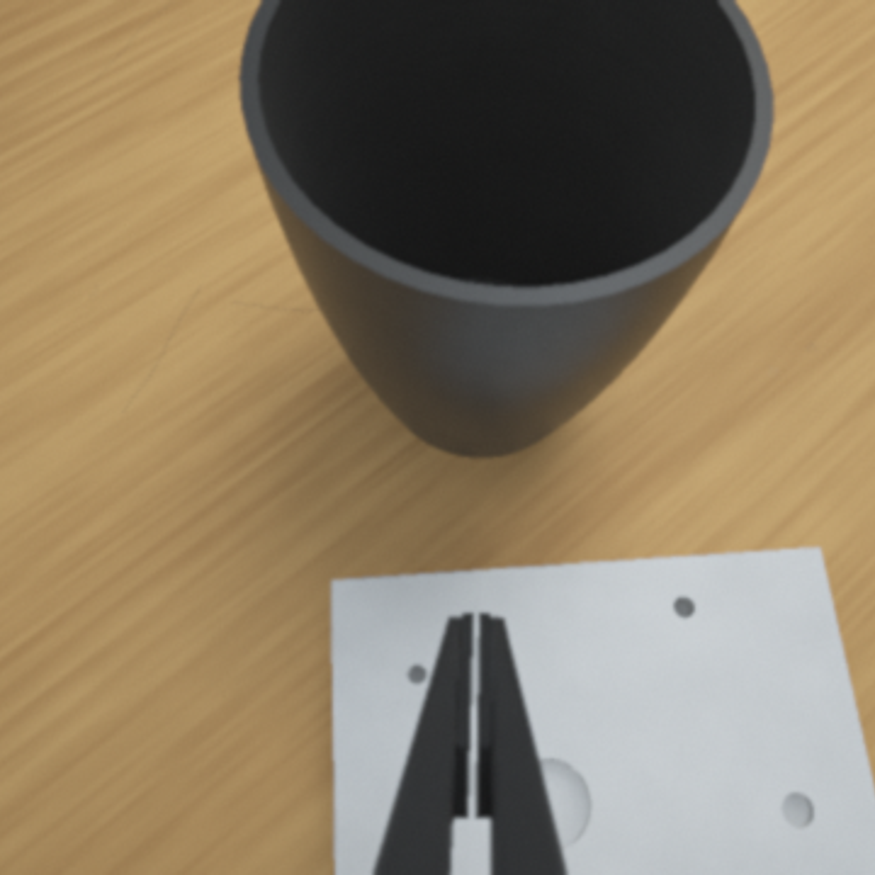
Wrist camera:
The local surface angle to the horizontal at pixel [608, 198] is 81°.
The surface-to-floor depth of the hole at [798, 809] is 0.3 cm.
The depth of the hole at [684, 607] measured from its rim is 0.7 cm.
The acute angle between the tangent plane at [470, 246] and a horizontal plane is 76°.
